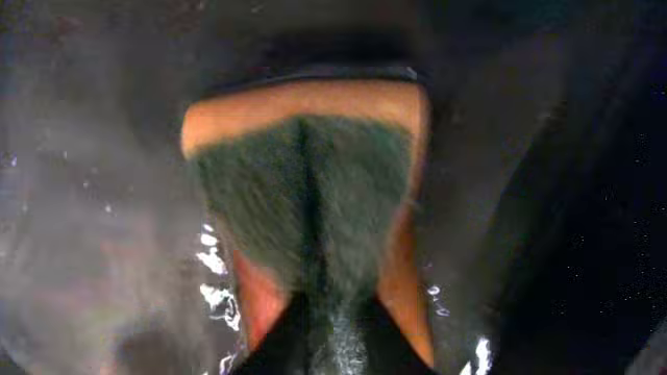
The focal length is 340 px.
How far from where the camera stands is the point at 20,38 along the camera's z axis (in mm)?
87

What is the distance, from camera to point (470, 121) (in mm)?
97

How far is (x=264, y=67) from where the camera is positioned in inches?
3.59

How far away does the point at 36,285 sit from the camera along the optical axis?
0.107m

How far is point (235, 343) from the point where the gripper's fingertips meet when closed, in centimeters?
4.4

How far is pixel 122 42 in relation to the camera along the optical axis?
0.289 feet

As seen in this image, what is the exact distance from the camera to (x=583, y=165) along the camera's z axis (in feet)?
0.332

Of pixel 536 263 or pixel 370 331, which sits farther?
pixel 536 263

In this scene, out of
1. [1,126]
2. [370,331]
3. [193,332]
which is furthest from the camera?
[193,332]

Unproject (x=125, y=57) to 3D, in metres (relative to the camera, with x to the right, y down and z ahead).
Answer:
(-0.056, -0.035, 0.089)

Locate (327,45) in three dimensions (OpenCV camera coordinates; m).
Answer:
(-0.002, -0.038, 0.090)

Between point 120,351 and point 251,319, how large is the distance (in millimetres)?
55

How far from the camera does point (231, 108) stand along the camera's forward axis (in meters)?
0.088

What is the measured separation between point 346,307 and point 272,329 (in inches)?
1.02

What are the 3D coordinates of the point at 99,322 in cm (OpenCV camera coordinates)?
(-7.9, 4.5, 11.2)

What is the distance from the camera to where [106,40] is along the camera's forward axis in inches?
3.46

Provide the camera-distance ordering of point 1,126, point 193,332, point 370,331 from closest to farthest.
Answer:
point 370,331
point 1,126
point 193,332

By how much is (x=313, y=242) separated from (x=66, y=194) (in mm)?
75

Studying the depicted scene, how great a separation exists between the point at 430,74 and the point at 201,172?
6.8cm

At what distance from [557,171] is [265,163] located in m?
0.086

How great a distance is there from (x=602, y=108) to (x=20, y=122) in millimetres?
165

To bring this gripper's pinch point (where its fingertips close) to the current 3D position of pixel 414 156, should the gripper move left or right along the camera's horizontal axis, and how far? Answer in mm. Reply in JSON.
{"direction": "right", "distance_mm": 21}

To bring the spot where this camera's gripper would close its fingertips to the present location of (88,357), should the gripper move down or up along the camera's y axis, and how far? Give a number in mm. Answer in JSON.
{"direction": "down", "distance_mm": 25}

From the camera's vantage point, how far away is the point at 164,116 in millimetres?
94

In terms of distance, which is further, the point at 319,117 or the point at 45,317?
the point at 45,317

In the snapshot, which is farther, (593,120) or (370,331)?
(593,120)

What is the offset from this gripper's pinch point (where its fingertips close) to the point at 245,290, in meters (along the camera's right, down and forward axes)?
(-0.026, -0.004, 0.003)
